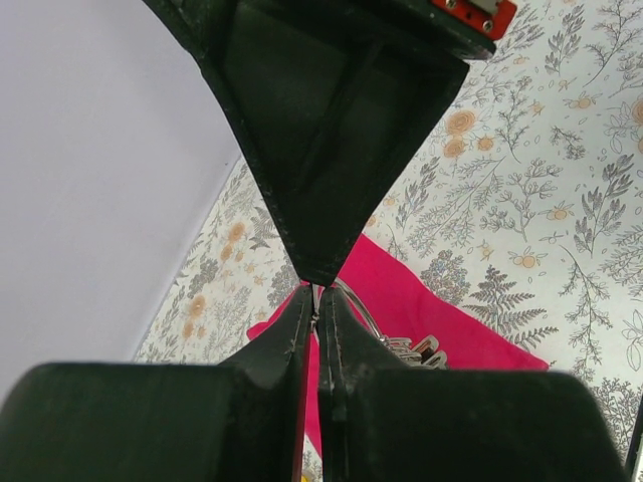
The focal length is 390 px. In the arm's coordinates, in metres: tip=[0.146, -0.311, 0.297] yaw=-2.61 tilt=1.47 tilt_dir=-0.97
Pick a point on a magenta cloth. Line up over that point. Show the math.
Magenta cloth: at (405, 310)
Spot straight below the gripper: (492, 409)
Gap right in the picture: about -0.064 m
Gap up in the picture: about 0.104 m
Picture right, in the arm's axes = (cos(yaw), sin(yaw)) = (cos(-2.61), sin(-2.61)) = (-0.862, -0.507)
Picture up, in the arm's axes = (-sin(yaw), cos(yaw)) = (0.507, -0.862)
Move = gap right * picture right + gap up * picture up = -0.064 * (-0.862, -0.507) + 0.104 * (0.507, -0.862) = (0.108, -0.057) m
Goal = tip + move = (0.146, -0.311) + (0.108, -0.057) = (0.254, -0.368) m
Length of the move = sqrt(0.108^2 + (-0.057)^2) = 0.122 m
Already lined up (within 0.02 m)? 0.122 >= 0.02, so no
